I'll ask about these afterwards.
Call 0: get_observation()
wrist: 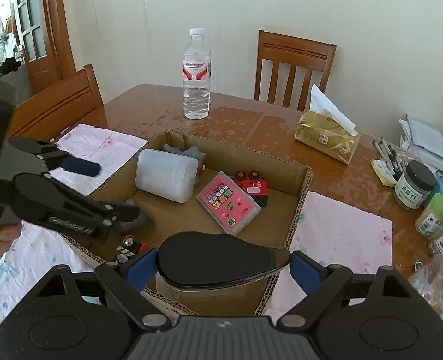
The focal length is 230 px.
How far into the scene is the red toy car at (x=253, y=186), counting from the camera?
33.0 centimeters.
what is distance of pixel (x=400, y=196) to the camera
35.3 centimeters.
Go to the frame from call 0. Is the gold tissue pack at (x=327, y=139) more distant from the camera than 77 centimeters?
No.
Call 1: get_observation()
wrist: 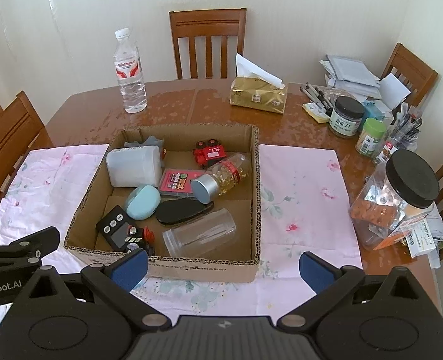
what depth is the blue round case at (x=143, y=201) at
33.4 centimeters.
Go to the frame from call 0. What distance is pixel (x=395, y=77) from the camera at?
85.2 centimeters.
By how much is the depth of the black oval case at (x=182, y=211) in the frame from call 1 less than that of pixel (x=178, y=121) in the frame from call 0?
21.4 centimeters.
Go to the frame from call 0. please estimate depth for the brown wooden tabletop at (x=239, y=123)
54.1 centimeters.
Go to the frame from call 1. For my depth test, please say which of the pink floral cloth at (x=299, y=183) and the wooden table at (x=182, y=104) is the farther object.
The wooden table.
